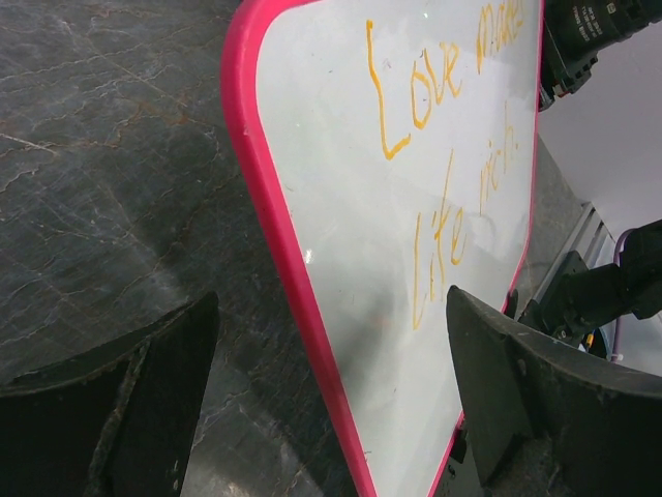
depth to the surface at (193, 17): 12 inches
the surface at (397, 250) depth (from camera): 6 inches
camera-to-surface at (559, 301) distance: 19 inches
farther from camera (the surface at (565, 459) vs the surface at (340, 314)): the surface at (340, 314)
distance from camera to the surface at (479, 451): 5 inches
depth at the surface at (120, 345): 4 inches
